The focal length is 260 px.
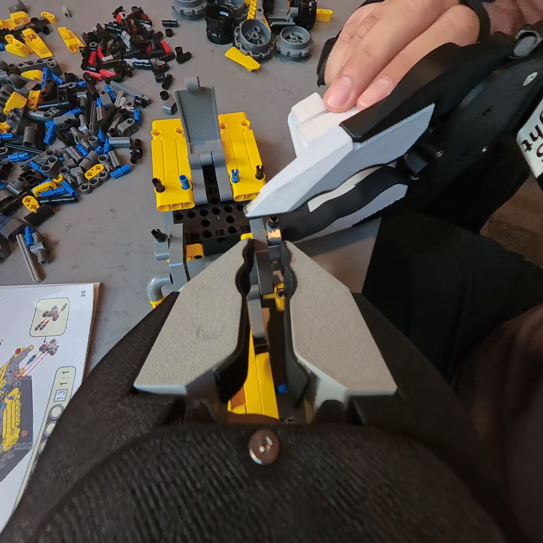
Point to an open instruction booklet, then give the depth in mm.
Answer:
[12,375], 146 mm

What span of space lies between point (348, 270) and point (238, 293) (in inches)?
4.55

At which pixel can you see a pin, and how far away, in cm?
[273, 226], 14.8 cm

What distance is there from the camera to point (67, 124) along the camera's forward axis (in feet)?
0.68

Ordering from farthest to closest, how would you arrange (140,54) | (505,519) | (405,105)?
(140,54), (405,105), (505,519)

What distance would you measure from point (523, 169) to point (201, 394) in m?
0.86

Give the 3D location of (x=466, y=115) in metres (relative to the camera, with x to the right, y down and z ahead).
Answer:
(0.095, -0.076, 0.125)

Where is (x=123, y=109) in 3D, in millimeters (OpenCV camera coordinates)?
(-126, -138, 215)

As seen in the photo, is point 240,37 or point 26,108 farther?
point 240,37

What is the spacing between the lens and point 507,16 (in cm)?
17.4

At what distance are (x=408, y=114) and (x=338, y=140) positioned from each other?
0.03 metres

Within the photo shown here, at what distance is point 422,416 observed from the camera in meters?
0.06

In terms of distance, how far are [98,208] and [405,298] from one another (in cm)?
31.4

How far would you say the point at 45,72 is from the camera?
0.22 m

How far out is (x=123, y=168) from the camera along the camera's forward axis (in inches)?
7.74

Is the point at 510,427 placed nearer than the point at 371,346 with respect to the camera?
No

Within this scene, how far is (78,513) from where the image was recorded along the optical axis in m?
0.04

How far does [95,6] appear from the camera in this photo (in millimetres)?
272

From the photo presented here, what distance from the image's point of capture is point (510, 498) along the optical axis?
0.19 meters
